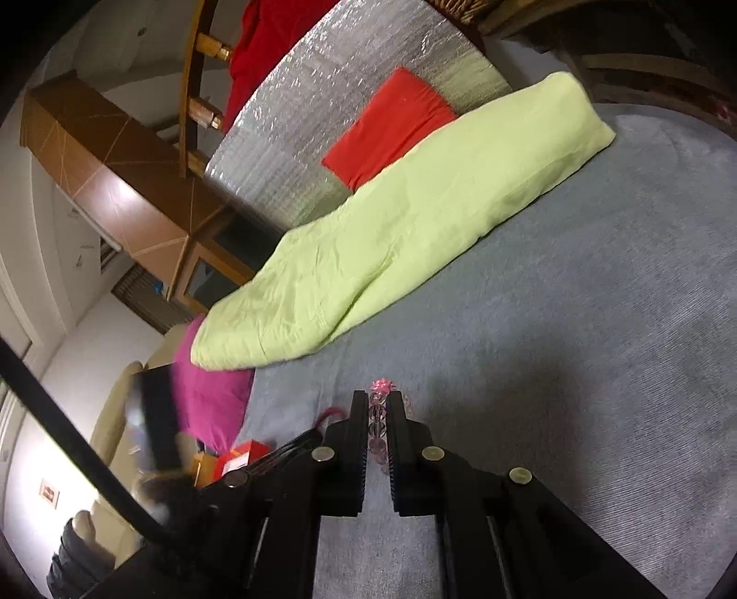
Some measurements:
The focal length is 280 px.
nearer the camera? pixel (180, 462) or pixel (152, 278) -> pixel (180, 462)
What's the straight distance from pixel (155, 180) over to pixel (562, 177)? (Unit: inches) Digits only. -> 50.2
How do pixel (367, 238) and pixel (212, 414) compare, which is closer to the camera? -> pixel (367, 238)
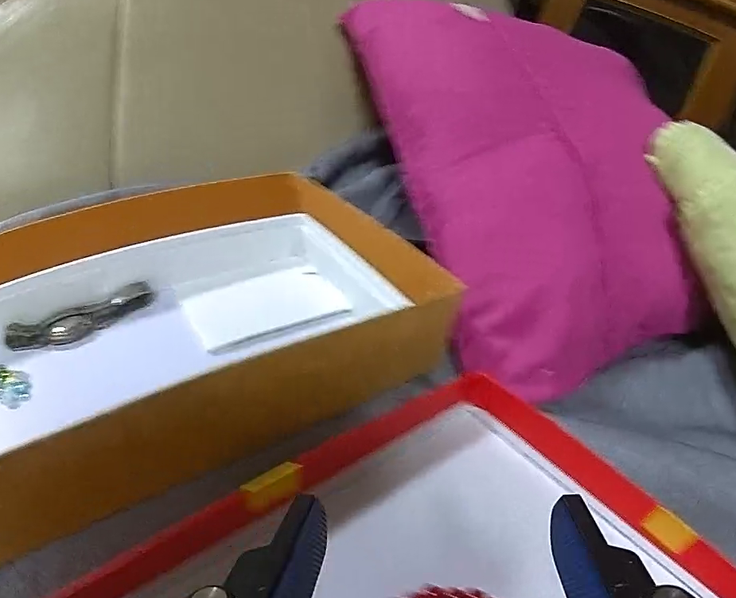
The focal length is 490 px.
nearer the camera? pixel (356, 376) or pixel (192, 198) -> pixel (356, 376)
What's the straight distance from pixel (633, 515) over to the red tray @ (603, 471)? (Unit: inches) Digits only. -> 1.1
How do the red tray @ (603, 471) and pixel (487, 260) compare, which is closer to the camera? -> red tray @ (603, 471)
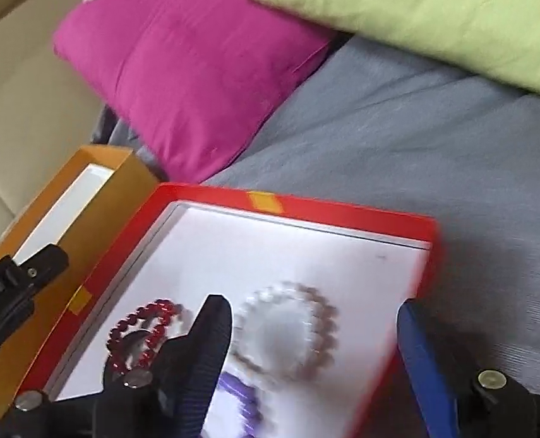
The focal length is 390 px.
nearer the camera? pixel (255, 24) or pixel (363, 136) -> pixel (363, 136)
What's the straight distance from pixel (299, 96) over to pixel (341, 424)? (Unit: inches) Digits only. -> 12.3
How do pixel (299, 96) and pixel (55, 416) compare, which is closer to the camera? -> pixel (55, 416)
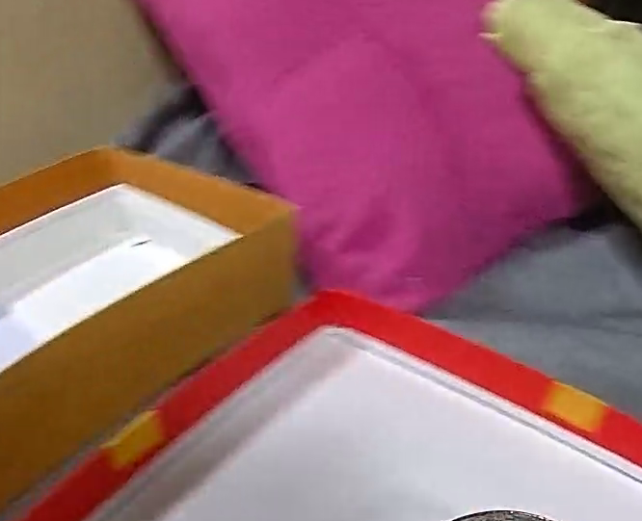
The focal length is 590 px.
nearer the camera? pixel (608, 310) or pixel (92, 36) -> pixel (608, 310)
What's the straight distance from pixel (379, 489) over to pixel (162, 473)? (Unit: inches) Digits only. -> 3.6
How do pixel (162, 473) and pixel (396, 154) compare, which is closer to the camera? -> pixel (162, 473)
